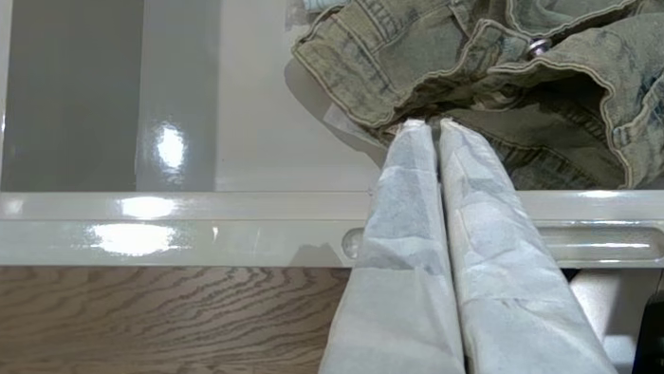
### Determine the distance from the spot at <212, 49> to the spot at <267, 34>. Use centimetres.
around 4.5 cm

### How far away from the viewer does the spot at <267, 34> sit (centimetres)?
around 49.5 cm

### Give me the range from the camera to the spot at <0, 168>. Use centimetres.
around 35.2 cm

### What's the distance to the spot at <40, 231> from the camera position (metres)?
around 0.280 m

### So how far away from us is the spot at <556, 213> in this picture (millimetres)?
around 252 mm

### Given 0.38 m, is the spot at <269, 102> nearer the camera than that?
no

